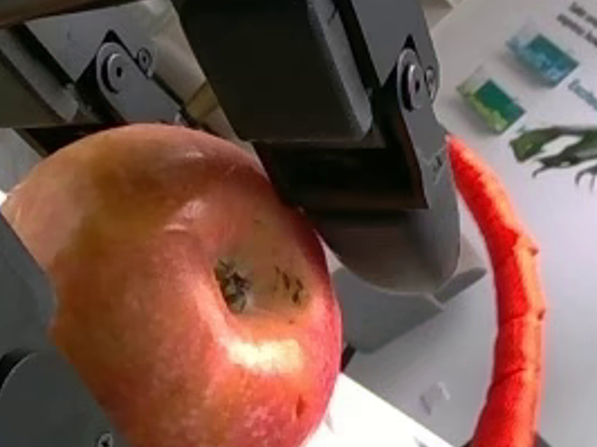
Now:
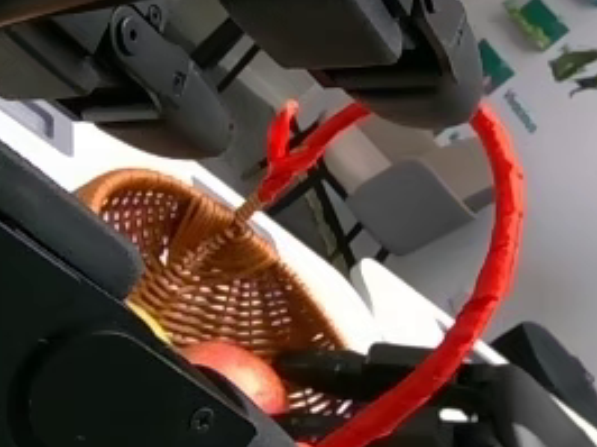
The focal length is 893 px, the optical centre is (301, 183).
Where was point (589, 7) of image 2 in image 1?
[543, 88]
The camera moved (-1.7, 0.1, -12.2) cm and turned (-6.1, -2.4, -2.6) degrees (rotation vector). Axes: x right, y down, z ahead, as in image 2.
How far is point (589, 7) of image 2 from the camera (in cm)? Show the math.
Match in image 1: (543, 88)
Lens distortion: small
With the camera's turn undone = (543, 88) rotated by (6.1, 2.4, 2.6) degrees = (594, 1)
Parallax in y = 1 - 7 = -6 px, too small to triangulate
Estimated depth: about 358.6 cm
